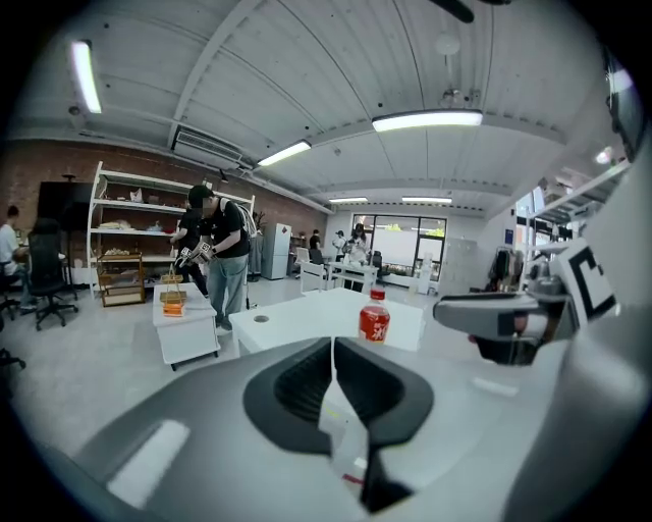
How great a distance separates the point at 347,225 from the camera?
561.4cm

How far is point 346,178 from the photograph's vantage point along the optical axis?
3.73m

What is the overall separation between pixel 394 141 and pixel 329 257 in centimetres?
421.1

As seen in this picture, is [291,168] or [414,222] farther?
[414,222]

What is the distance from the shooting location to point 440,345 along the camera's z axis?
1.68 m

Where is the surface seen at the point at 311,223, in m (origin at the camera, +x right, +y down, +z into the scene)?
(-0.743, -1.367, 5.582)

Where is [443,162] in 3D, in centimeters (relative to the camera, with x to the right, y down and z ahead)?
(207.6, -181.6, 218.5)

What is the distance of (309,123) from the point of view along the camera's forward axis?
1.85m

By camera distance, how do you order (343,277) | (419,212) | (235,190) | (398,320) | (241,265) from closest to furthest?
(398,320) < (241,265) < (343,277) < (235,190) < (419,212)

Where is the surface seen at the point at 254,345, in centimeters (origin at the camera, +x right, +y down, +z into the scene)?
(-22.9, 25.1, 39.6)

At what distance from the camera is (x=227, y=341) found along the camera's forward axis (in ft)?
4.22

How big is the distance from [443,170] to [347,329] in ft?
11.70

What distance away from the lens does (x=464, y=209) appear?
3916 mm

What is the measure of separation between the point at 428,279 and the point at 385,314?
195.80 inches

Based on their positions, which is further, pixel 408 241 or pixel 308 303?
pixel 408 241

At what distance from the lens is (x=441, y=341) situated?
1774 mm

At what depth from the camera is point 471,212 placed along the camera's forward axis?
379.7 centimetres

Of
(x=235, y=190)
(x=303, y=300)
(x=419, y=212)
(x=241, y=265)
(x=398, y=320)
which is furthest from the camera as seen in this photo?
(x=419, y=212)

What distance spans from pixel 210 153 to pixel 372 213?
4969mm

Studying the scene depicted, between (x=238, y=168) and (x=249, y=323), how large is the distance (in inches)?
143.04

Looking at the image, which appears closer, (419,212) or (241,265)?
(241,265)

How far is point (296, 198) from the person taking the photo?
452.6 centimetres

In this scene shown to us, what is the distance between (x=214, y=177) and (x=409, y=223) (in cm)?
568.9
